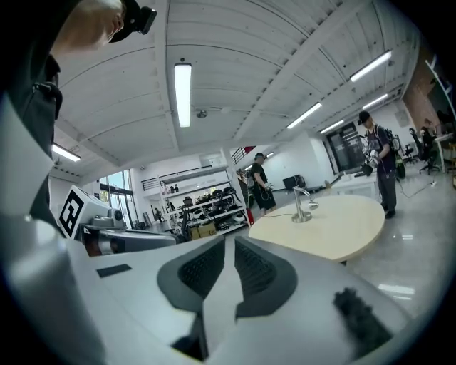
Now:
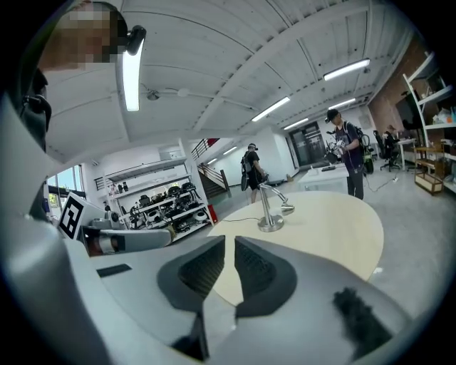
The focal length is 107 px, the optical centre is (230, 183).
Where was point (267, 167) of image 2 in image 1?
[305, 173]
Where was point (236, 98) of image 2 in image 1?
[270, 108]
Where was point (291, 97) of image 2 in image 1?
[322, 101]
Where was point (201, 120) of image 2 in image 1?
[240, 131]
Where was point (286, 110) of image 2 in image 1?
[319, 114]
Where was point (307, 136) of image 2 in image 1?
[345, 138]
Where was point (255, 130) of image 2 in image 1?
[291, 136]
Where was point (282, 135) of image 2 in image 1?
[319, 139]
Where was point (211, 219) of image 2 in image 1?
[248, 221]
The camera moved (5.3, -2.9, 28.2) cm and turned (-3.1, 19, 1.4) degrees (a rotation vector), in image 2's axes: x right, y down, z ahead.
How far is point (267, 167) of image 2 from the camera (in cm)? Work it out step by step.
Same point in image 1: (305, 173)
Lens distortion: too large to triangulate
Depth ≈ 528.4 cm
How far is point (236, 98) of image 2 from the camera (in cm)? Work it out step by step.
Same point in image 1: (270, 108)
Lens distortion: too large to triangulate
Depth ≈ 231.3 cm
